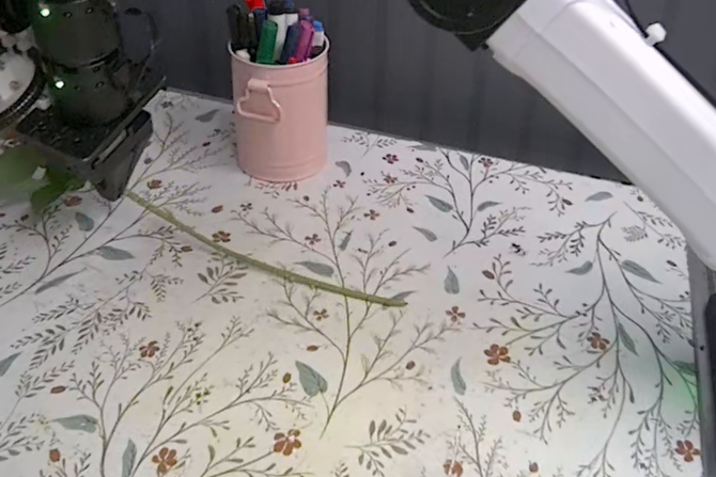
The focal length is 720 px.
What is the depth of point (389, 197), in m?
0.676
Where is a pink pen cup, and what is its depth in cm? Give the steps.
Location: (279, 92)
Opposite edges: (280, 66), (286, 182)
Apparent size = sqrt((286 - 280)^2 + (182 - 66)^2) = 116 px
Real size: about 10.9 cm
Distance = focal length * real size / apparent size = 720 * 10.9 / 116 = 67.7 cm
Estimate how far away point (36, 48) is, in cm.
47.8
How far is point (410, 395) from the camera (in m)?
0.486
